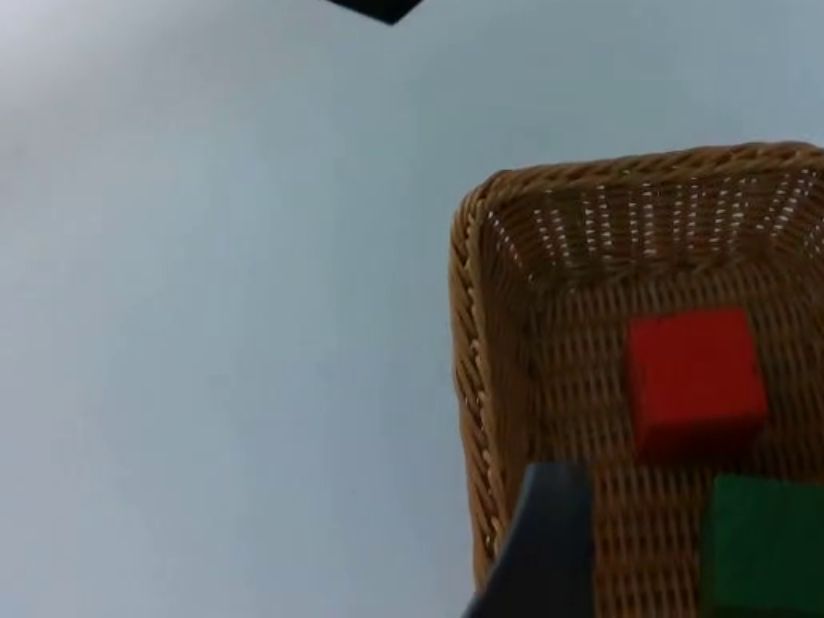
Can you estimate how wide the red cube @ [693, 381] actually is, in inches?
2.1 inches.

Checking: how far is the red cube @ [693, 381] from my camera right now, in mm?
395 millimetres.

